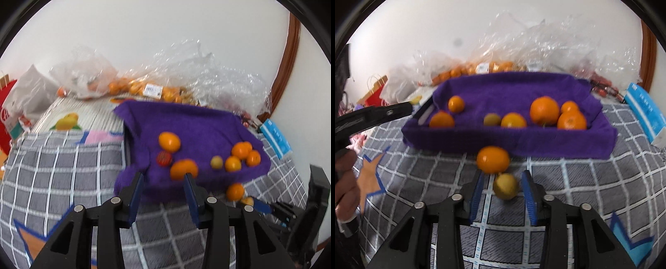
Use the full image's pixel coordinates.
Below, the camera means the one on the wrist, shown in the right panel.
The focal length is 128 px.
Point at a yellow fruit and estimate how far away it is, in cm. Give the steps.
Position in the image: (505, 186)
Edges: (492, 186), (519, 186)
Apparent span = 519 - 492 = 27 px
Actual span ≈ 2.5 cm
Distance = focal length × actual span / apparent span = 128 × 2.5 / 27 = 11.9 cm
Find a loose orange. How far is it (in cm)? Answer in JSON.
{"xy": [493, 159], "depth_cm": 13.0}
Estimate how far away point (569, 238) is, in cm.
8.2
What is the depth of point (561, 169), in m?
0.136
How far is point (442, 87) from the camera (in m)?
0.270
